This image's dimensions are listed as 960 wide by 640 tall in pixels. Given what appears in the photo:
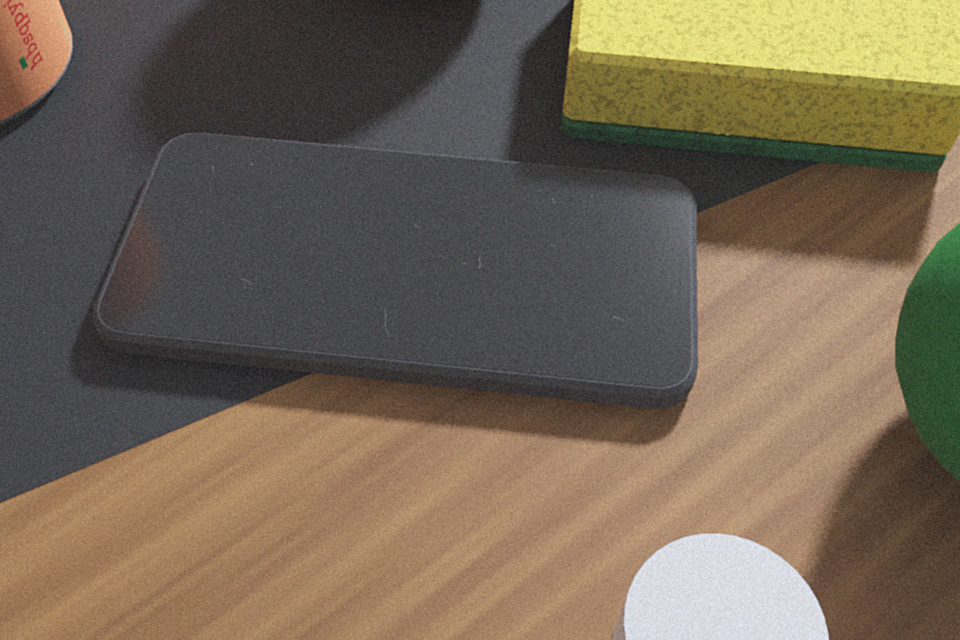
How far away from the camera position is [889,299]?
25.6 cm

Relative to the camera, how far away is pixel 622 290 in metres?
0.246

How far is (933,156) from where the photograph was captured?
27.7cm

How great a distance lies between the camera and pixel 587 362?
23.4 cm

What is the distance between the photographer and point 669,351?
23.6cm

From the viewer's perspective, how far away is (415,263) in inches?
9.85

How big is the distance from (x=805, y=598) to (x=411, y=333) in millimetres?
104

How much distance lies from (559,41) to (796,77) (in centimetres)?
8.0

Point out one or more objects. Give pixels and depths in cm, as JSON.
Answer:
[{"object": "phone", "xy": [410, 270], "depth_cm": 24.9}]

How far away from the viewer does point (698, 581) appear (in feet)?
0.619

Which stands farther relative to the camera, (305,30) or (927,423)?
(305,30)

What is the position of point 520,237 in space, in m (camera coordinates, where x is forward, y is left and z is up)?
(0.256, -0.010, 0.021)

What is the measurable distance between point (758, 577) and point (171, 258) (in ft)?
0.510

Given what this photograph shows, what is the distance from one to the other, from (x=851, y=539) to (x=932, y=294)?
57 millimetres

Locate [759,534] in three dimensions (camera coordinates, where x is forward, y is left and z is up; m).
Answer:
(0.219, -0.060, -0.046)

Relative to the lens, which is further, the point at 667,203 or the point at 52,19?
the point at 52,19

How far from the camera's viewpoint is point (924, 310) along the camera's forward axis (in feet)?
0.657

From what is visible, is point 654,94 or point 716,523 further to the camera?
point 654,94
